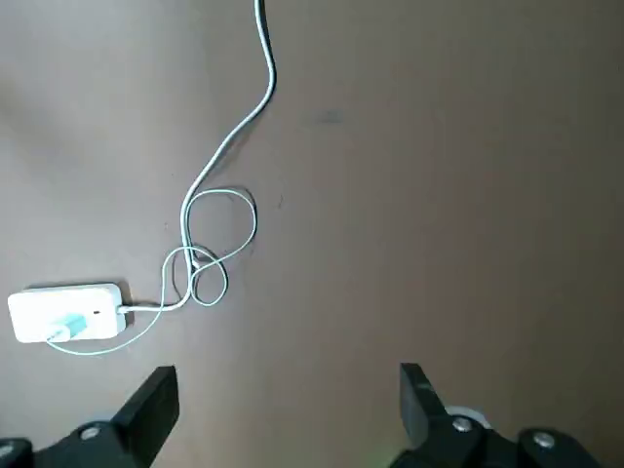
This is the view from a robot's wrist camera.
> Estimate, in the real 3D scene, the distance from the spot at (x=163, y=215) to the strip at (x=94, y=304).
187 mm
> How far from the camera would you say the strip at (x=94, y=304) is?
621 mm
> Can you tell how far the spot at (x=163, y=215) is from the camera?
619 mm
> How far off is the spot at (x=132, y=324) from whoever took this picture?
655 mm
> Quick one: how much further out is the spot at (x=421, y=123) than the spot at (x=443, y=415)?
472 mm
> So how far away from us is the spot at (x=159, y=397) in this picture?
124 mm
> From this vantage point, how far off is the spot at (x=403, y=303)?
625 mm
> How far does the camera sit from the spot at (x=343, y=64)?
567 mm
